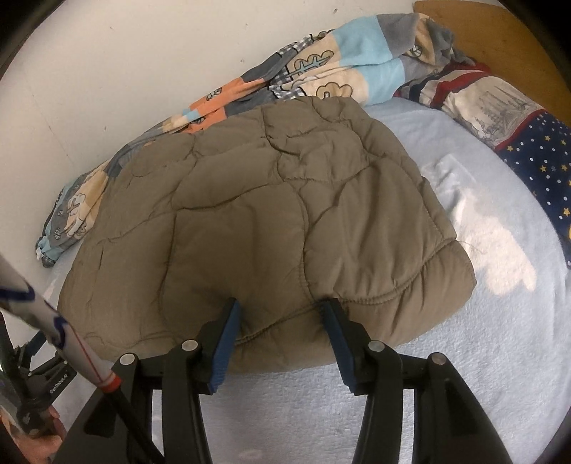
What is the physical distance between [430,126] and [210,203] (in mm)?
446

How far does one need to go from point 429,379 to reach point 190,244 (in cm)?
15.0

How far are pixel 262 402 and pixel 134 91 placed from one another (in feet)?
3.766

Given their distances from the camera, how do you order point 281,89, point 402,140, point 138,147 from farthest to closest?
point 138,147 > point 281,89 > point 402,140

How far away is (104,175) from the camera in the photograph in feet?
1.536

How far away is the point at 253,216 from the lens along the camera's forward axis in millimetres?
143

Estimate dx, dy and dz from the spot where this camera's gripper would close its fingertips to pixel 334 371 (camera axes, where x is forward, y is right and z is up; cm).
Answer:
(2.0, 4.1, -6.1)

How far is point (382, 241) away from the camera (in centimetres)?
12.2

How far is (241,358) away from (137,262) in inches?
4.17

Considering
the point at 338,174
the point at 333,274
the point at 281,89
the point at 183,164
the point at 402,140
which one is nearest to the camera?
the point at 333,274

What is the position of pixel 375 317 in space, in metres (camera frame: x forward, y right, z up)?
(0.109, 0.052, -0.039)

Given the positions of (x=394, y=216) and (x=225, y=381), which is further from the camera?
(x=225, y=381)

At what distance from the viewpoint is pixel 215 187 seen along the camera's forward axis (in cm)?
16.6

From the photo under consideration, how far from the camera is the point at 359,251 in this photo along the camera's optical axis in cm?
12.3

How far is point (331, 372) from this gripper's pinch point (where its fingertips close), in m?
0.076

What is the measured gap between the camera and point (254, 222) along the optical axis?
14.1 cm

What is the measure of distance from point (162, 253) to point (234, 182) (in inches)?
3.05

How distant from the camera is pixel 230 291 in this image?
0.121m

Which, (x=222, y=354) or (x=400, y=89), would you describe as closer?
(x=222, y=354)

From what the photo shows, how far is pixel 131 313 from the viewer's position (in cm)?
12.6

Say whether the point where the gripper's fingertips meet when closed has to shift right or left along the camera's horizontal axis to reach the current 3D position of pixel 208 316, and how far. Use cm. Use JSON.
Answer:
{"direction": "left", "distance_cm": 4.3}

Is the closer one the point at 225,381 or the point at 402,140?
the point at 225,381

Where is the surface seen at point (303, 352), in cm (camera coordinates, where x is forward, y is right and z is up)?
(11.0, 1.2, -5.8)

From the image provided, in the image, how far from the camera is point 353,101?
0.246 m

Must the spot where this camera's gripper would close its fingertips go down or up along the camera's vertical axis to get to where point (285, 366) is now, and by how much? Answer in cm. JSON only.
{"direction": "down", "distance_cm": 3.3}

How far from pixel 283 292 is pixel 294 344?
0.029 m

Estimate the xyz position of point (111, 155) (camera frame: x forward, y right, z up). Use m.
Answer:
(0.816, -0.894, 0.480)
